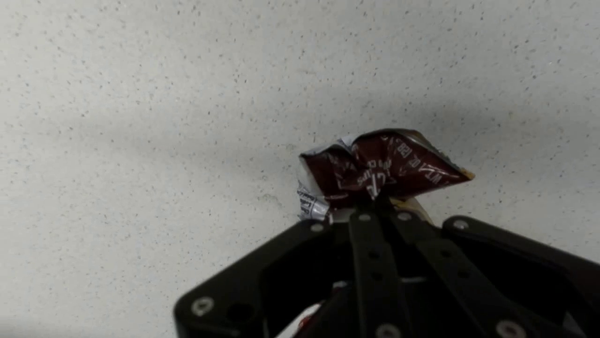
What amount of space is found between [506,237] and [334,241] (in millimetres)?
56

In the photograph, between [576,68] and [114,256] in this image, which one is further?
[114,256]

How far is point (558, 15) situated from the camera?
0.260m

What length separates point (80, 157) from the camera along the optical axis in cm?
33.4

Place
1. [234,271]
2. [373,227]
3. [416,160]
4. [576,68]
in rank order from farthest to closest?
1. [576,68]
2. [416,160]
3. [373,227]
4. [234,271]

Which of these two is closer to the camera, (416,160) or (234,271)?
(234,271)

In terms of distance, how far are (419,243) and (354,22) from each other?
0.710 ft

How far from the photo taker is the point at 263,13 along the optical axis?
0.271 meters

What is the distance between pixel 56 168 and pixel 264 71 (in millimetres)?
231

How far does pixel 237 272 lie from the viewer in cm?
9.8

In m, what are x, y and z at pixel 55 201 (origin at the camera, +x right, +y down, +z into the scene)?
(-0.257, 0.033, 0.358)

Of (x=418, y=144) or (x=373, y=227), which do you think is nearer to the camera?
(x=373, y=227)

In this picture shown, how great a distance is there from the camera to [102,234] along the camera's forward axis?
1.221ft

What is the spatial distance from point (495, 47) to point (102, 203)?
1.282 feet

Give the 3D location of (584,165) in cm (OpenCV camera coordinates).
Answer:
(25.3, -0.4, 30.9)

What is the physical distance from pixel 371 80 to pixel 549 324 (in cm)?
23.6

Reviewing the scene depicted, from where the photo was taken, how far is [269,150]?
1.050ft

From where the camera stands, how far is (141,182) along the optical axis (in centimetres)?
34.2

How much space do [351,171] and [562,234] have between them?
0.307 meters

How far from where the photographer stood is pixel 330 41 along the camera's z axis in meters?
0.277

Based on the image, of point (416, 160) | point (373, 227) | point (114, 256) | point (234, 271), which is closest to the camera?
point (234, 271)

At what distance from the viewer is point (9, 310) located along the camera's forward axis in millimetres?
434

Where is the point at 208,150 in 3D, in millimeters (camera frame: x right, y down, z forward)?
(-88, -17, 323)
